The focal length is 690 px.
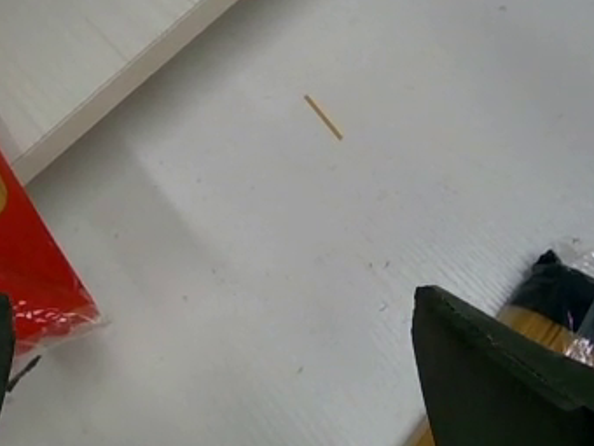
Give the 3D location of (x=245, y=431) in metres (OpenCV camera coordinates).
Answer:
(-0.021, 0.082, 0.271)

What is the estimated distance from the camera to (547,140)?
11.63 inches

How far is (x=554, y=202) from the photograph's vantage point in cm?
28.7

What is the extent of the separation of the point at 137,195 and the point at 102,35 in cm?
7.8

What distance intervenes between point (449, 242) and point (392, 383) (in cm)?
6.2

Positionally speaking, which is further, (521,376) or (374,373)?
(374,373)

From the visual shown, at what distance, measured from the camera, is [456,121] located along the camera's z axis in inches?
11.87

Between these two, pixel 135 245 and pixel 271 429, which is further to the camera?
pixel 135 245

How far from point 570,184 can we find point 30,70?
217 mm

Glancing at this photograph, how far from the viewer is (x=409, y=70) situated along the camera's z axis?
31.1 centimetres

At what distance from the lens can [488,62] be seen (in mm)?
309

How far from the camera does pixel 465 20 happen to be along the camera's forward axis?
31.6 cm

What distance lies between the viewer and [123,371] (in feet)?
0.925

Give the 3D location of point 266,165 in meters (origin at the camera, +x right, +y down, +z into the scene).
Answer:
(-0.014, -0.025, 0.304)

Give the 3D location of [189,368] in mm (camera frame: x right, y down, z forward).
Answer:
(-44, 59, 280)

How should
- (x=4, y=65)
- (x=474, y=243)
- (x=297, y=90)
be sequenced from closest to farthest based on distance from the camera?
1. (x=4, y=65)
2. (x=474, y=243)
3. (x=297, y=90)

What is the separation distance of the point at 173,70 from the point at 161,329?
121 mm

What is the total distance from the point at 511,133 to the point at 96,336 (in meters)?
0.194

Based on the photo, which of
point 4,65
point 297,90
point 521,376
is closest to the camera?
point 521,376

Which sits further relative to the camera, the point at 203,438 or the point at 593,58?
the point at 593,58

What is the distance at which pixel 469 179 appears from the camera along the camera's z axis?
29.3cm

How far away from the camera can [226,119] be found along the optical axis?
312 millimetres

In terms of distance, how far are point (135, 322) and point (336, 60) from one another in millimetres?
147
